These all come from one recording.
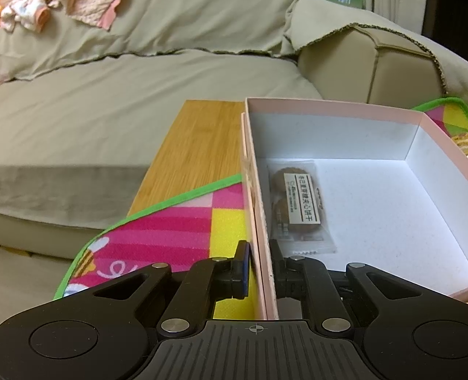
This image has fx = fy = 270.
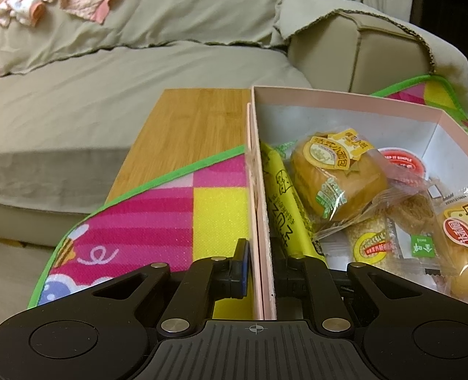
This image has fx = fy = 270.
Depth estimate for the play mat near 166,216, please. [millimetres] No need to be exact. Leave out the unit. 190
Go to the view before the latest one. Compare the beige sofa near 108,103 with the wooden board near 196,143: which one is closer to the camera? wooden board
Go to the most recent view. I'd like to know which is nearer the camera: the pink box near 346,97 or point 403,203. point 403,203
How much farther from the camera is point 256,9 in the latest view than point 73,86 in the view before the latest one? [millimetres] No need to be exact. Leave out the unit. 162
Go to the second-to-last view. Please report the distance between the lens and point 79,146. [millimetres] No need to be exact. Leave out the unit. 458
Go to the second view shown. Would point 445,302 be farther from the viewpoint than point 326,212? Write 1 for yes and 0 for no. 0
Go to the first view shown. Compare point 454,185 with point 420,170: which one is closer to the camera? point 454,185
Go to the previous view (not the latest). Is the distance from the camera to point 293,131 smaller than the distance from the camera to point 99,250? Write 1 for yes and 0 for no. 0
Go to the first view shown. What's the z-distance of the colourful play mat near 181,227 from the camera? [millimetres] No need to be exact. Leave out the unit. 209
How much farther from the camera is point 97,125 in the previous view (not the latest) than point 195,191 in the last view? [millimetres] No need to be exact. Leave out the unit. 278
